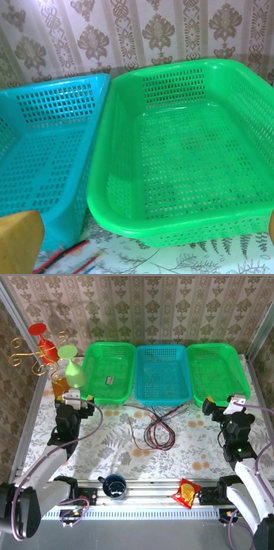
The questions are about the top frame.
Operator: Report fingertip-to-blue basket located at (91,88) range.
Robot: 43 centimetres
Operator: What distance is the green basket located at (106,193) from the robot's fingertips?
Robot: 16 centimetres
